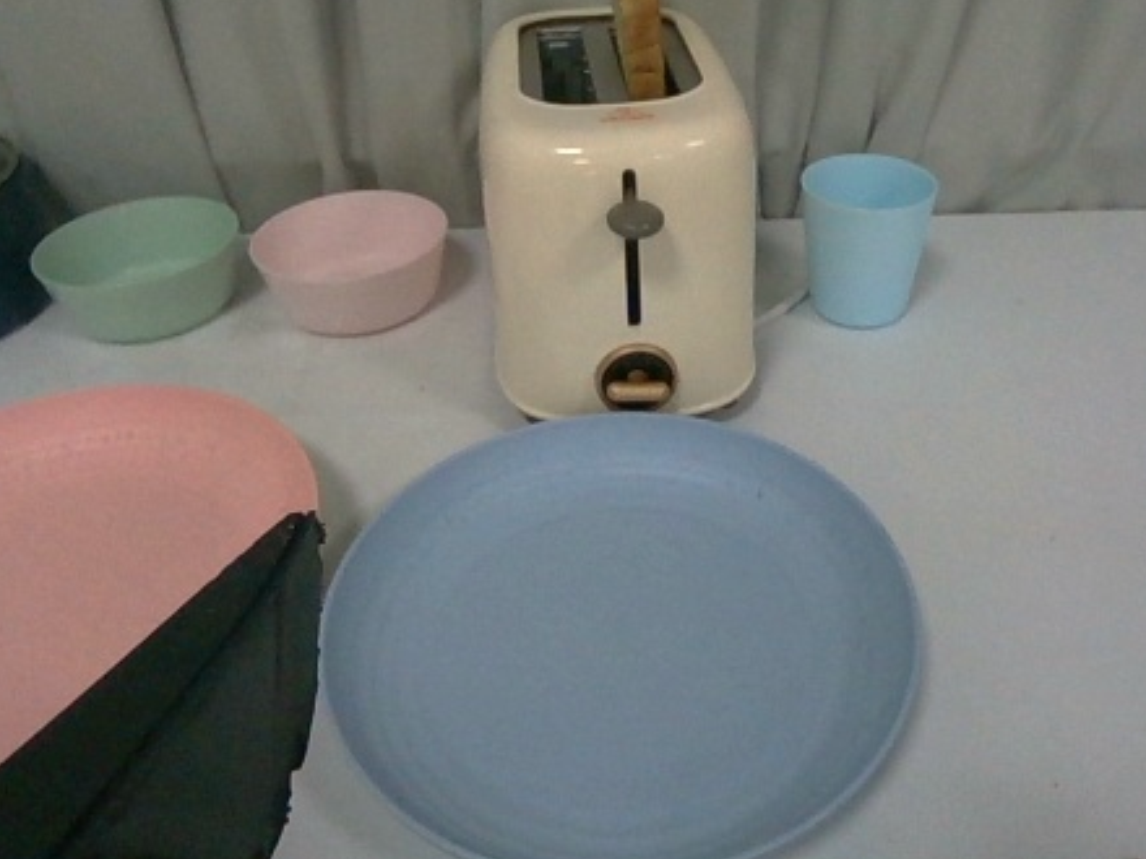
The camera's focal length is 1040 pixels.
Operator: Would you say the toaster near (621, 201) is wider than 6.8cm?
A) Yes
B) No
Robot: A) Yes
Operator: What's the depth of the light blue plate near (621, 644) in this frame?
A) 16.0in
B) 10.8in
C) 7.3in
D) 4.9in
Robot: A) 16.0in
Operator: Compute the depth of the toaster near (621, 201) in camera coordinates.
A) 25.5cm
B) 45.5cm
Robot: B) 45.5cm
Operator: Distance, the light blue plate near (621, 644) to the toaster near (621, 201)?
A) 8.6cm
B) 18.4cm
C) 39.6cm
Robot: B) 18.4cm
